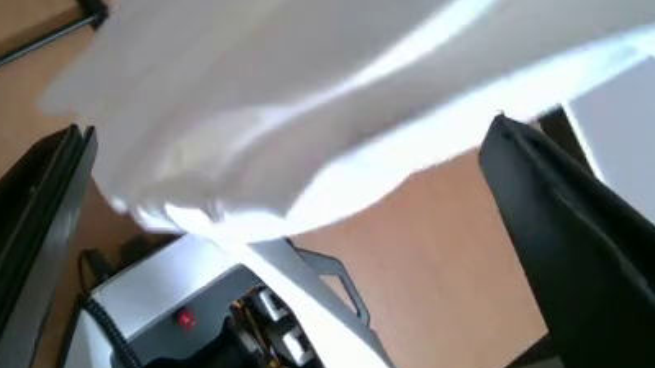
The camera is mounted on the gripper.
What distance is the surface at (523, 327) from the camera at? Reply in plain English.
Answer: The camera sees the surface at (523, 327) at a depth of 1.58 m.
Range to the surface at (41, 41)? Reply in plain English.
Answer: The z-distance from the camera to the surface at (41, 41) is 0.99 m.
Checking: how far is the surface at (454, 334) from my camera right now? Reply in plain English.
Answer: The distance from the camera to the surface at (454, 334) is 1.47 m.
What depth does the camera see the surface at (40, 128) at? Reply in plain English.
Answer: The camera is separated from the surface at (40, 128) by 0.99 m.
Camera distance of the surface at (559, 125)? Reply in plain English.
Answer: The depth at the surface at (559, 125) is 1.61 m.
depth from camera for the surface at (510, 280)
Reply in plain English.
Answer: The surface at (510, 280) appears at a camera distance of 1.56 m.
